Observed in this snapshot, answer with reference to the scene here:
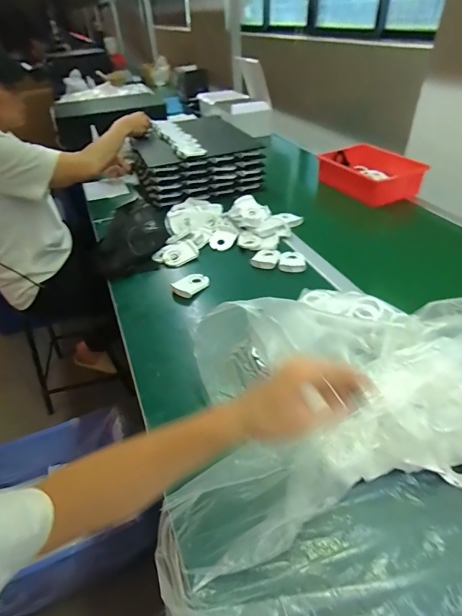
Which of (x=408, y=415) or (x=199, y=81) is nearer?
(x=408, y=415)

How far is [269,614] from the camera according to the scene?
1.146 feet

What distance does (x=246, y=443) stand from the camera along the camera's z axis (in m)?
0.456

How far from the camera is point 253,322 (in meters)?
0.542

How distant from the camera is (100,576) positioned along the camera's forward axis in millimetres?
994

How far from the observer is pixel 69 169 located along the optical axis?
3.666 ft

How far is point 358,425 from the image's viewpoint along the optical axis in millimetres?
427

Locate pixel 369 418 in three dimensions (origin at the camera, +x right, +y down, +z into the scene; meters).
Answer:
(0.162, 0.129, 0.418)

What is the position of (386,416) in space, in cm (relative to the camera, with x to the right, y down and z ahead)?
(18.5, 12.9, 42.3)

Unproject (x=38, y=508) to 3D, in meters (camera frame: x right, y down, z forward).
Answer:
(-0.173, 0.180, 0.323)

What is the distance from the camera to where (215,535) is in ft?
1.311

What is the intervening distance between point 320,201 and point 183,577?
1092 mm

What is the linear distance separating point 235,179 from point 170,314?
0.663 metres

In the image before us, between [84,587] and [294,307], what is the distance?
0.995 m

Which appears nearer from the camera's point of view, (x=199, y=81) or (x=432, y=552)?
(x=432, y=552)

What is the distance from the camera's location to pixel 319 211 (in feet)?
3.976

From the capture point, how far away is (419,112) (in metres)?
1.514

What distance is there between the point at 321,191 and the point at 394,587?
3.510ft

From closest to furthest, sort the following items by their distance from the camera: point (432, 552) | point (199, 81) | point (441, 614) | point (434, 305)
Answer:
point (441, 614) → point (432, 552) → point (434, 305) → point (199, 81)

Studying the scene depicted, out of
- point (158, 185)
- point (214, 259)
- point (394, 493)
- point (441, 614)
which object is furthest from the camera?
point (158, 185)

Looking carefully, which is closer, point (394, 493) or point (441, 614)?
point (441, 614)

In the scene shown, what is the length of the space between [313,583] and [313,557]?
29 mm

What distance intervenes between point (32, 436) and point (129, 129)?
1076 mm
